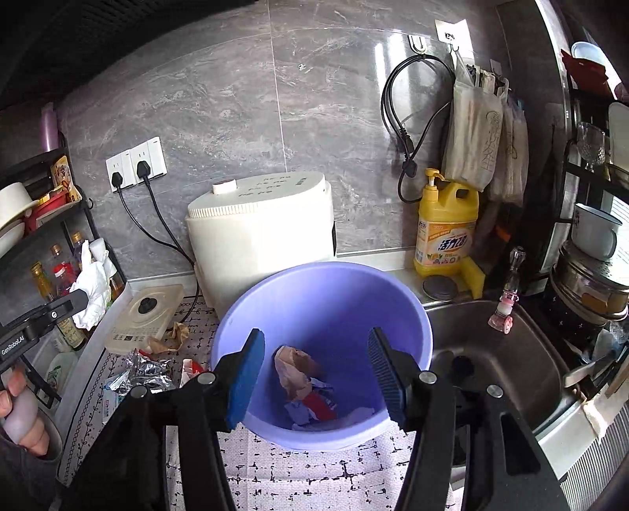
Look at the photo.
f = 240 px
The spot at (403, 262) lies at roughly 56 centimeters from the camera.
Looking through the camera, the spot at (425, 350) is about 16 centimeters away.
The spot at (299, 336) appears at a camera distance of 31 centimeters.
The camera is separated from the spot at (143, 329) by 41 centimeters.
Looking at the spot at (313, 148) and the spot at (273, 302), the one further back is the spot at (313, 148).
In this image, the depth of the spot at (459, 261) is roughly 48 centimeters.
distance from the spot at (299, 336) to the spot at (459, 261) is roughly 41 centimeters
